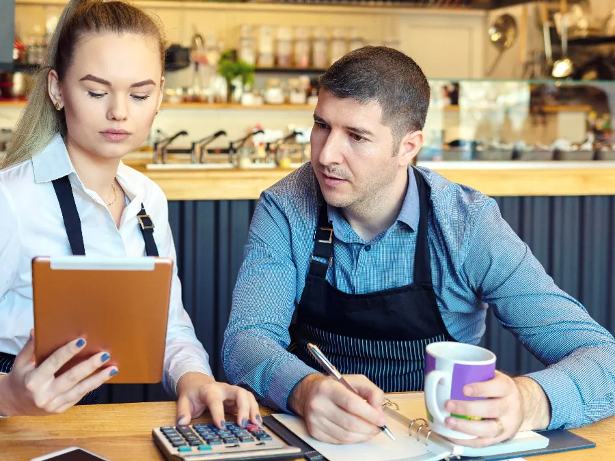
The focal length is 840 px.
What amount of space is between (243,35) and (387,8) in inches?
49.9

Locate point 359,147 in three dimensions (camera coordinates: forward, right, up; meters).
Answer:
(1.61, 0.10, 0.16)

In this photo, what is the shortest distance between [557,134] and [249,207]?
136 centimetres

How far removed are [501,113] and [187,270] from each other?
146cm

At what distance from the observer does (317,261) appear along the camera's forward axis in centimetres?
168

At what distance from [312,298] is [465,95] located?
199cm

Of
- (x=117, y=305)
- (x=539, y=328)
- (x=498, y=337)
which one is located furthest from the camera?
(x=498, y=337)

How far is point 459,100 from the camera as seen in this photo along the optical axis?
343 cm

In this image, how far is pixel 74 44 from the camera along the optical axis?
1.47m

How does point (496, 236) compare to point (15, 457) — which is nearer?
point (15, 457)

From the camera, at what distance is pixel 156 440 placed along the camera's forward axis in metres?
1.13

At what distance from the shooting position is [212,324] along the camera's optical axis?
309 centimetres

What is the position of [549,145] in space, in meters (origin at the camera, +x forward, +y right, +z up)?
(3.51, 1.01, 0.35)

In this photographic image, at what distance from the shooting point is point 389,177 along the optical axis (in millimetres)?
1675

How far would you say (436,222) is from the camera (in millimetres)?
1681

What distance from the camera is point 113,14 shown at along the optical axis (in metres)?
1.50

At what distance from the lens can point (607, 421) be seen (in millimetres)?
1291

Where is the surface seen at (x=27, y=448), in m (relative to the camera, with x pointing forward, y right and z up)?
(1.12, -0.37, -0.29)

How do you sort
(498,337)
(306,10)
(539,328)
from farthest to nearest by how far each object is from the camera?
(306,10) → (498,337) → (539,328)

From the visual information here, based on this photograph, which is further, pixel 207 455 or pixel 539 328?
pixel 539 328

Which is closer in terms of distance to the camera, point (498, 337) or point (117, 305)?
point (117, 305)

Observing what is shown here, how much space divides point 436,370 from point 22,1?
587 cm

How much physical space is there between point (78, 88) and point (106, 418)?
1.85ft
